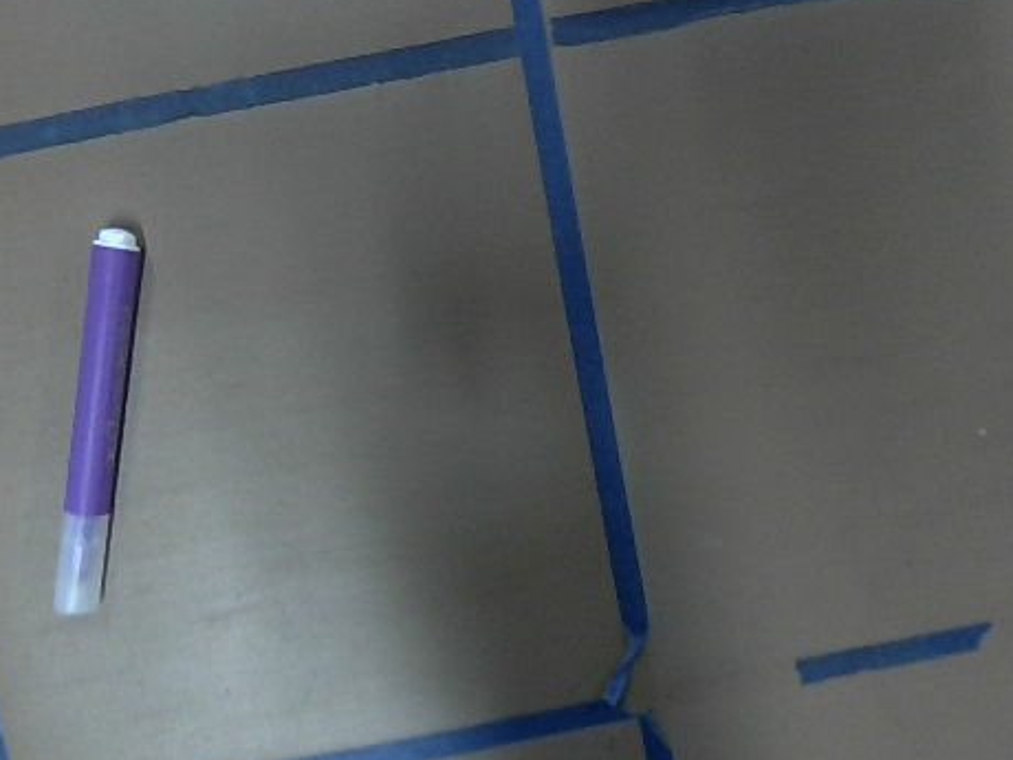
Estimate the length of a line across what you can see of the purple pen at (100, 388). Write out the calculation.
Real span ≈ 13.7 cm
Edges: (74, 612), (120, 230)
Span in the image = sqrt((120 - 74)^2 + (612 - 230)^2) = 385 px
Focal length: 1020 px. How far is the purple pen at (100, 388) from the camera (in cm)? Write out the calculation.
Depth = focal length * real span / span in the image = 1020 * 13.7 / 385 = 36.3 cm
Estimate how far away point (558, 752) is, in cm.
38.0
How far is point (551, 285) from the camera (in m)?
0.358
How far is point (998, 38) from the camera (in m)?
0.352
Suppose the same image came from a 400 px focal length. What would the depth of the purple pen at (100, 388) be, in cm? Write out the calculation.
Depth = focal length * real span / span in the image = 400 * 13.7 / 385 = 14.2 cm
